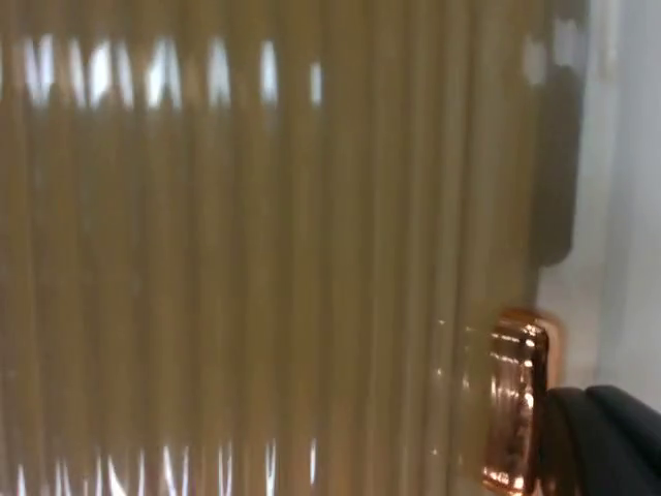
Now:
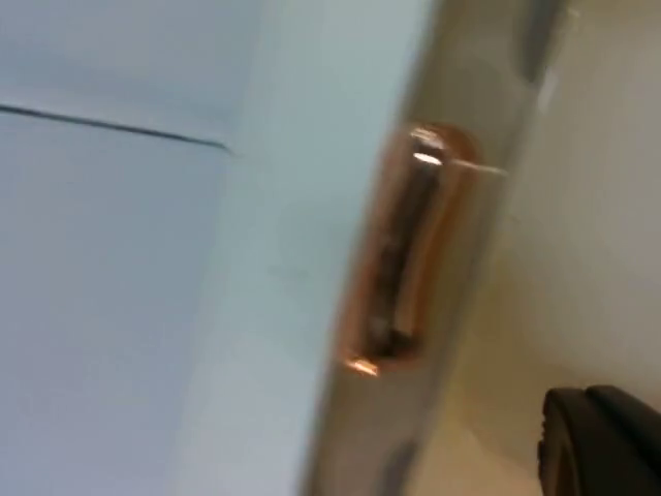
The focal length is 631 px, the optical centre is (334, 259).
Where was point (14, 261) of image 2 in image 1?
out of view
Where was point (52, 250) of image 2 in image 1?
out of view
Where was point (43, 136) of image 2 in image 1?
out of view
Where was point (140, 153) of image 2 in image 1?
out of view
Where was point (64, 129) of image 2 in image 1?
out of view
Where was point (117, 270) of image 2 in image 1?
out of view
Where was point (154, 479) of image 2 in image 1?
out of view
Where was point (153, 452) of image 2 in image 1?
out of view
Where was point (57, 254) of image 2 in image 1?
out of view
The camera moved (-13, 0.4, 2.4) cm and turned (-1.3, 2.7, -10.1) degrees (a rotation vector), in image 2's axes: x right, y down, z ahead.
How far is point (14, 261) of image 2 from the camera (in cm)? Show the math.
Same point in image 1: out of view, so can't triangulate
Estimated depth ≈ 35.8 cm
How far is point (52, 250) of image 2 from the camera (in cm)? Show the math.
Same point in image 1: out of view, so can't triangulate
Estimated depth ≈ 37.0 cm
